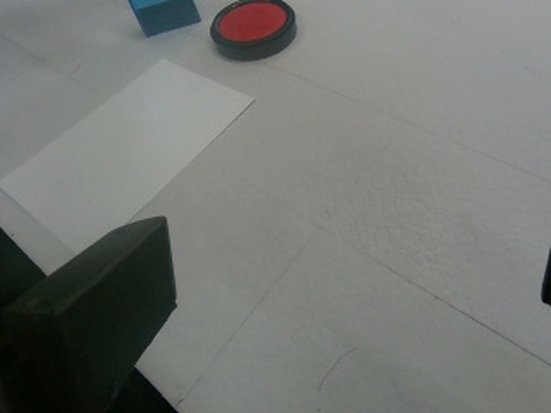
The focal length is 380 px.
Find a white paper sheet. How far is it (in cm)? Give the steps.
Position in the image: (99, 172)
Edge pixels: (40, 219), (219, 84)
Size in the image = √((219 - 40)² + (219 - 84)²) = 224 px
Physical size ≈ 14.6 cm
Depth = focal length · physical size / size in the image = 380 · 14.6 / 224 = 24.8 cm
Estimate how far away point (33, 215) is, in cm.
23.0
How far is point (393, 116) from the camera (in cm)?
24.2
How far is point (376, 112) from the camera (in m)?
0.246
